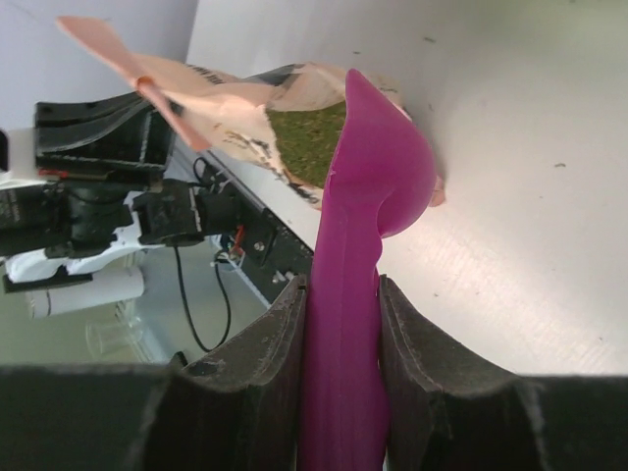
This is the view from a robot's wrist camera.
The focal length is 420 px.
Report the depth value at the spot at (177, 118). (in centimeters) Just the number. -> 26.2
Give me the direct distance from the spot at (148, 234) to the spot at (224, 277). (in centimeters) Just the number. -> 18.1
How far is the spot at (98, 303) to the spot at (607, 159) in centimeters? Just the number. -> 92.1
